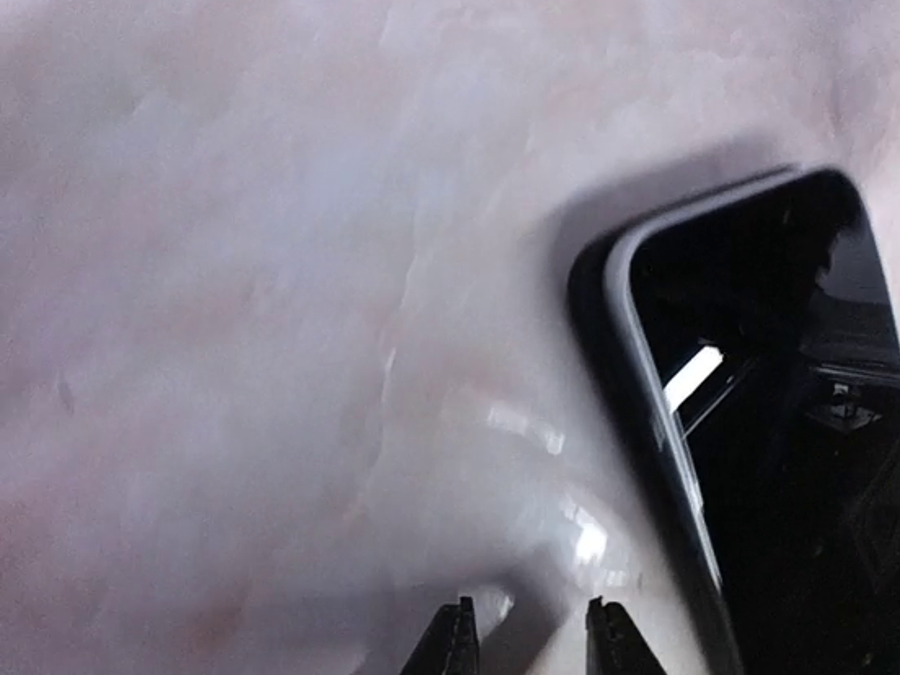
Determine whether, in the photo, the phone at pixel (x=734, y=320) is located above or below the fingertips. above
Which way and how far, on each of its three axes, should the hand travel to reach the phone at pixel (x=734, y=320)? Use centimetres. 4.0 centimetres right, then 4.4 centimetres up, then 3.5 centimetres forward
